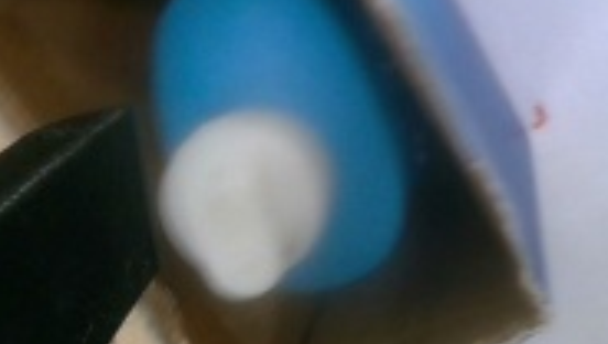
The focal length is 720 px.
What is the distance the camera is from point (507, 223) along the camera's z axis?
0.553 ft

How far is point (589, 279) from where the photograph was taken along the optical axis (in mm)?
338

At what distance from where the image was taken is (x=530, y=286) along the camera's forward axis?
0.173 meters

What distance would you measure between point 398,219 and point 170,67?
65 millimetres

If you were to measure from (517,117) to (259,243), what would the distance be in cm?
21.3

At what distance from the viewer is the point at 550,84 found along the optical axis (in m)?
0.311

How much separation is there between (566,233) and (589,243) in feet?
0.040

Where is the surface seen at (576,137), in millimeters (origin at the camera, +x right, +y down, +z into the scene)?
(126, -15, 316)

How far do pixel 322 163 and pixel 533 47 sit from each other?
0.629 feet

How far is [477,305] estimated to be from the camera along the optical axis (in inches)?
7.84

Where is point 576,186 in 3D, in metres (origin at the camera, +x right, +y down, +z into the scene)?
(0.128, 0.008, 0.324)

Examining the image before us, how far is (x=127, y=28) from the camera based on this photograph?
24.9 cm

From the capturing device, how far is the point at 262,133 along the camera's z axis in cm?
14.4

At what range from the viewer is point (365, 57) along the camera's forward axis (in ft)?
0.569

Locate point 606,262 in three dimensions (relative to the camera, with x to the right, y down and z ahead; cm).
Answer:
(14.6, 4.5, 33.3)

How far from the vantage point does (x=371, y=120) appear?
16.7 cm
